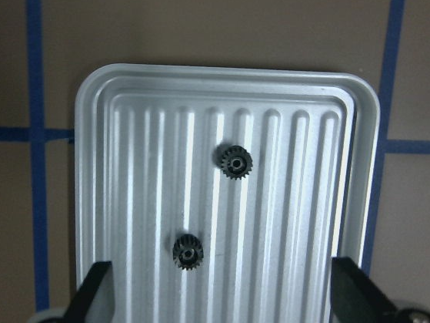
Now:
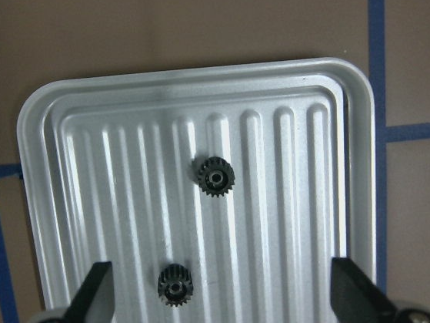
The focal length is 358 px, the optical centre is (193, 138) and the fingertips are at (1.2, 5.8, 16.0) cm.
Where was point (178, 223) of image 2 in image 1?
[197, 198]
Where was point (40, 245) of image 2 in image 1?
[79, 202]
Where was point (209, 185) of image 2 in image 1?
[230, 169]
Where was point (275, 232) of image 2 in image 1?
[279, 217]
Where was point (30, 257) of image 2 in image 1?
[66, 212]
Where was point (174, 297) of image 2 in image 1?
[185, 261]
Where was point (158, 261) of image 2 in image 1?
[176, 230]
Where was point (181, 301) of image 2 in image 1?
[192, 265]
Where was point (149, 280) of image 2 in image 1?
[165, 245]
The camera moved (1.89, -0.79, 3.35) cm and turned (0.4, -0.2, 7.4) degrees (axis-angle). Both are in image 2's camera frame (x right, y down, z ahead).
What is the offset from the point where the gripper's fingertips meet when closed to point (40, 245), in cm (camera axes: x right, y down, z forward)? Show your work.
Same point in image 1: (79, 202)
Lens distortion: small
With the camera's turn undone = (79, 202) rotated by (-0.4, 0.2, -7.4) degrees = (90, 219)
Shift in x = 90 - 40 = 50 px
Pixels from centre = 90 - 193 = -103 px
Depth = (focal length · move right - pixels from centre · move ahead) / shift = (358 · 1.89 - (-103) · 3.35) / 50 = (676.62 - (-345.05)) / 50 = 1021.67 / 50 = 20.4 cm
Right of the camera = (x - centre x) · depth / focal length = (40 - 193) · 20.4 / 358 = -8.7 cm
Down from the camera = (y - centre y) · depth / focal length = (245 - 138) · 20.4 / 358 = 6.1 cm
Offset = (right, down, depth) - fingertips = (-8.7, 6.1, 20.4) - (1.2, 5.8, 16.0) = (-9.9, 0.3, 4.4) cm
Is that point where the fingertips would close? no
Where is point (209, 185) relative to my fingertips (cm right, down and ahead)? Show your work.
Same point in image 1: (230, 169)
Lens distortion: small
With the camera's turn undone = (230, 169) rotated by (-0.4, 0.2, -7.4) degrees = (235, 166)
Shift in x = 235 - 209 = 26 px
Pixels from centre = 235 - 193 = 42 px
Depth = (focal length · move right - pixels from centre · move ahead) / shift = (358 · 1.89 - 42 · 3.35) / 26 = (676.62 - 140.7) / 26 = 535.92 / 26 = 20.6 cm
Right of the camera = (x - centre x) · depth / focal length = (209 - 193) · 20.6 / 358 = 0.9 cm
Down from the camera = (y - centre y) · depth / focal length = (185 - 138) · 20.6 / 358 = 2.7 cm
Offset = (right, down, depth) - fingertips = (0.9, 2.7, 20.6) - (1.2, 5.8, 16.0) = (-0.3, -3.1, 4.6) cm
Is that point where the fingertips would close? no
